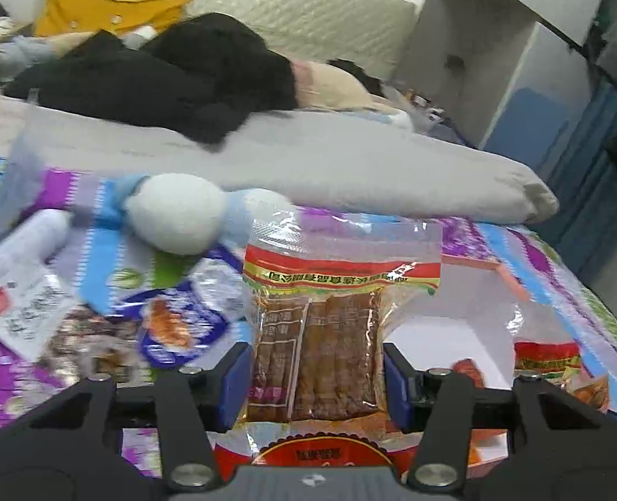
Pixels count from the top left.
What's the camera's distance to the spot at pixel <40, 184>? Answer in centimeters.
47.1 cm.

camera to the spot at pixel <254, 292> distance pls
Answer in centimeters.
16.4 cm.

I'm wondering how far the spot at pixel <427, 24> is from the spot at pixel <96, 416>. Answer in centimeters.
234.7 cm.

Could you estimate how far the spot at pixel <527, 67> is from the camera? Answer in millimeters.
1739 mm.

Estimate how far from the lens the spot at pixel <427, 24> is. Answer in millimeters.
1934 mm.

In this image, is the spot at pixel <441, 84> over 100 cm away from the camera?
Yes.

